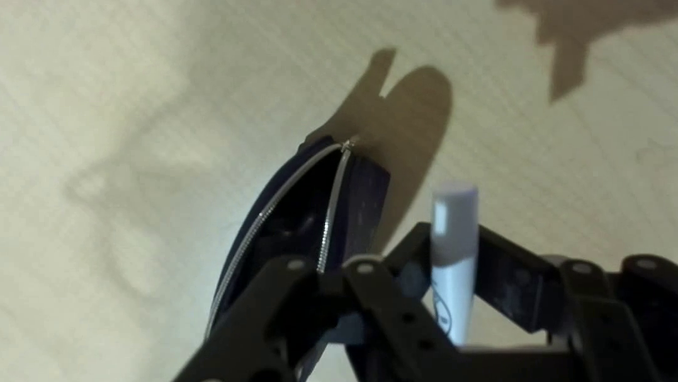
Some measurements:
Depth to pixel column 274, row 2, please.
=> approximately 280 millimetres
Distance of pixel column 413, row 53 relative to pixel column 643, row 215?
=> approximately 169 millimetres
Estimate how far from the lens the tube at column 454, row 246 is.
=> approximately 152 millimetres
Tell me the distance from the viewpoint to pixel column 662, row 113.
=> approximately 250 millimetres
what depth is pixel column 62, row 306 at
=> approximately 388 millimetres
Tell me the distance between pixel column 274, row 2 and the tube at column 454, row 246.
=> approximately 198 millimetres
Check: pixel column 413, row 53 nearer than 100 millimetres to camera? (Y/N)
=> N
